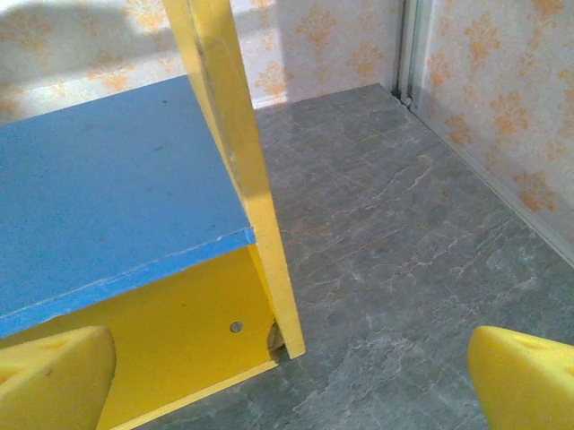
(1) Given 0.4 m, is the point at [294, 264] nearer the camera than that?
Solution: Yes
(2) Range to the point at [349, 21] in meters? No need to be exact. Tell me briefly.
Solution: Roughly 0.49 m from the viewpoint.
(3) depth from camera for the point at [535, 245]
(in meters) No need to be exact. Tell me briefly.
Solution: 0.30 m.
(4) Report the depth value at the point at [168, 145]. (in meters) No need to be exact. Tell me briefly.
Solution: Estimated at 0.21 m.
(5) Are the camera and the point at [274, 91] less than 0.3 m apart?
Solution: No
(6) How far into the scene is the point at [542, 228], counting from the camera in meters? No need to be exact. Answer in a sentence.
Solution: The depth is 0.31 m.
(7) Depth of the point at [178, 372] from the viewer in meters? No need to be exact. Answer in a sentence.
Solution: I'd estimate 0.25 m.
